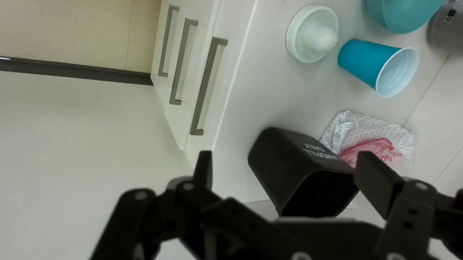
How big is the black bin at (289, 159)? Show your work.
Physical size ≈ 22.6 cm
Opposite edges: (253, 143), (341, 211)
Size in pixels = √((341 - 253)² + (211 - 143)²) = 111 px
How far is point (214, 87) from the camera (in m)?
0.61
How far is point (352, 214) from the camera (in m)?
0.87
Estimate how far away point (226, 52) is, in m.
0.56
